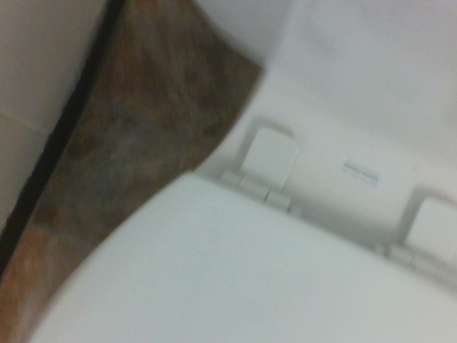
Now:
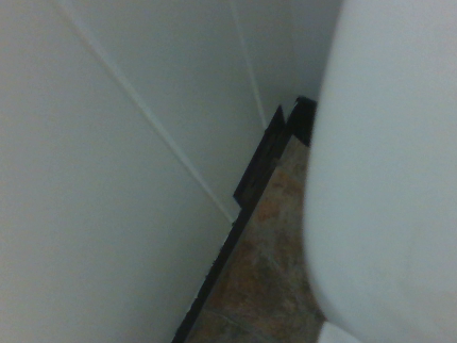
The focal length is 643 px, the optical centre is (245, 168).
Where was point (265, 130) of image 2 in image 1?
out of view
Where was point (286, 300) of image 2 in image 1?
[171, 93]
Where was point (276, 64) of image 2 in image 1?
out of view
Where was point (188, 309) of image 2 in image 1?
[73, 88]
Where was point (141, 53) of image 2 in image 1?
out of view
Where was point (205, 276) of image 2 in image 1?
[87, 57]
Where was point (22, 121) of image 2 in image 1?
out of view
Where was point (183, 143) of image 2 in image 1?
out of view
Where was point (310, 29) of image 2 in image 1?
out of view
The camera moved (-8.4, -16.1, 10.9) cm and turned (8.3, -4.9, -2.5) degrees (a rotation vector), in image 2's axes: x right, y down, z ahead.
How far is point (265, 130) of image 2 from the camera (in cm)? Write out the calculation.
In image 1: out of view, so can't triangulate
Depth by eye ≈ 72.2 cm
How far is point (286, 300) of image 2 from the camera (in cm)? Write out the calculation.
In image 1: (171, 93)
Lens distortion: small
Corrected for the turn = (171, 93) rotated by (-8.3, 4.9, 2.5) degrees = (228, 185)
Disparity in y = 185 - 300 = -115 px
Pixels from centre = 185 - 168 = 17 px
Depth = (focal length · move down - pixels from centre · move ahead) / disparity = (643 · (-16.1) - 17 · 10.9) / (-115) = (-10352.3 - 185.3) / (-115) = -10537.6 / (-115) = 91.6 cm
